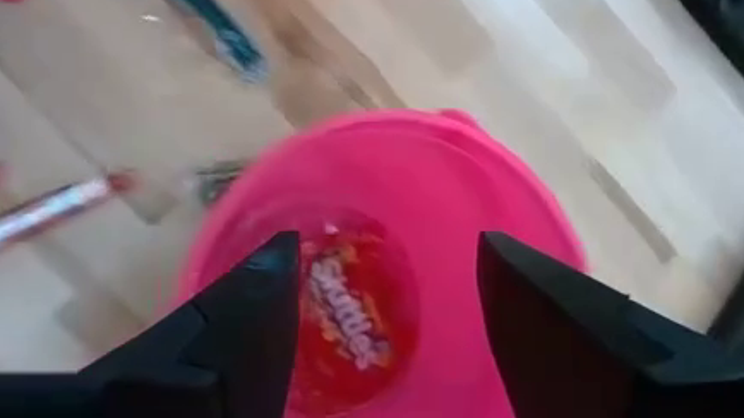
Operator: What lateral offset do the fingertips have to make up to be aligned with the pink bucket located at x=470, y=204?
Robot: Right by 3.8cm
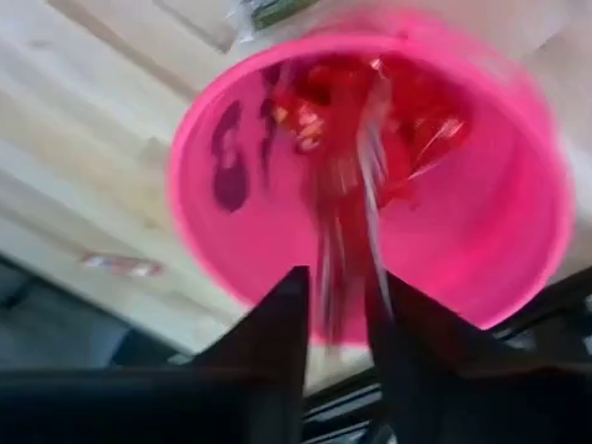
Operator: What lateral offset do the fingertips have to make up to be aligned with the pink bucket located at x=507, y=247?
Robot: Right by 7.1cm
